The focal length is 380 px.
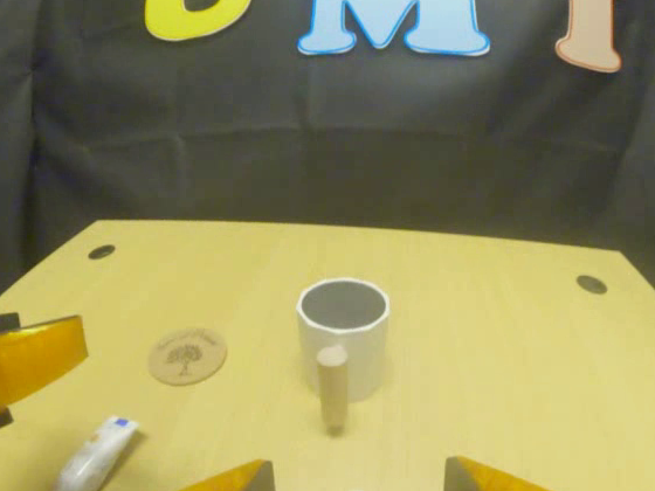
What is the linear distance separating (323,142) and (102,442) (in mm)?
665

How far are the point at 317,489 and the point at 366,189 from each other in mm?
619

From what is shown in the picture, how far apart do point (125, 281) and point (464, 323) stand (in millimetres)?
491

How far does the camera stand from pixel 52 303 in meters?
0.462

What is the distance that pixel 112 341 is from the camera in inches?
15.35

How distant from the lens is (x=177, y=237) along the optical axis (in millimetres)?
663

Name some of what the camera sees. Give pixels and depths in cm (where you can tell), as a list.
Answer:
- toothpaste [85,470]: 20.1 cm
- coaster [187,357]: 36.8 cm
- cup [344,323]

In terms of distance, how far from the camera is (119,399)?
1.011 feet

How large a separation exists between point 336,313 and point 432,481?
19.7 cm

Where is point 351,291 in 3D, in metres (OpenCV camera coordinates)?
(0.022, 0.049, 0.347)

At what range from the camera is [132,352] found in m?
0.374

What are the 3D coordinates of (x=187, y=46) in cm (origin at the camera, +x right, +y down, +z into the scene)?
(-32.2, -51.6, 68.8)

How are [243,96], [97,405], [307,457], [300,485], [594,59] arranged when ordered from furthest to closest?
[243,96] > [594,59] > [97,405] > [307,457] > [300,485]

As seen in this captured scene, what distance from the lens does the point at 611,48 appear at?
17.57 inches

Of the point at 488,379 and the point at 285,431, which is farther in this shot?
the point at 488,379

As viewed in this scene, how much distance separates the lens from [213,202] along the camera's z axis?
33.36 inches

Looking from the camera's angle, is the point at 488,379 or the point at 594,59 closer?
the point at 488,379

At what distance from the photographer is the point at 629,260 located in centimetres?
62.8
